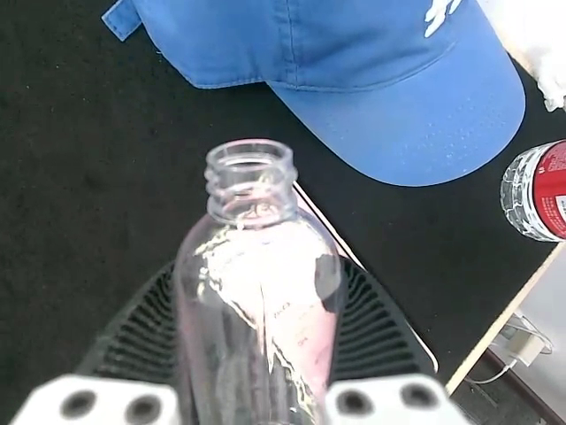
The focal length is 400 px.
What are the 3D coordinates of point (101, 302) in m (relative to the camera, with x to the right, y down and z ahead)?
(-0.111, 0.052, 0.235)

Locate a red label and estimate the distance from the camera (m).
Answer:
(535, 189), 0.259 m

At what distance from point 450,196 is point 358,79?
0.335 feet

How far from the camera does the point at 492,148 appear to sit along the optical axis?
0.278 meters

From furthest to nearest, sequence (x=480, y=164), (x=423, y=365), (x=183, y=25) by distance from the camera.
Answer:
(x=480, y=164), (x=183, y=25), (x=423, y=365)

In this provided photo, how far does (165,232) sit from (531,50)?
0.286 m

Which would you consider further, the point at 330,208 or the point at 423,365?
the point at 330,208

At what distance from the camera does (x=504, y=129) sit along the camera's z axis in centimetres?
27.9

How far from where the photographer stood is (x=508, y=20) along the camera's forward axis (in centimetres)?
28.8

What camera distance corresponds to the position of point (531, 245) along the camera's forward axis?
280 millimetres

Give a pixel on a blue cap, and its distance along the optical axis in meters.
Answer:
[354, 72], 0.237 meters

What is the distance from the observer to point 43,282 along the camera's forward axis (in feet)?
0.759

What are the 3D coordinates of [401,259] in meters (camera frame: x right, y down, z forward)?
(0.074, 0.031, 0.265)

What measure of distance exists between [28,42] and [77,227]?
11.5cm

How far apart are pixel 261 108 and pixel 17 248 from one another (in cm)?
16.6

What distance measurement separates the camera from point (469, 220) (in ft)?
0.903

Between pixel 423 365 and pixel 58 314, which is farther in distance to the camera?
pixel 58 314

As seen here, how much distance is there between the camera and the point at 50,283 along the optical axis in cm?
23.2

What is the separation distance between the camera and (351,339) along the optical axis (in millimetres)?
96

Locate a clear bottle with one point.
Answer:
[257, 257]
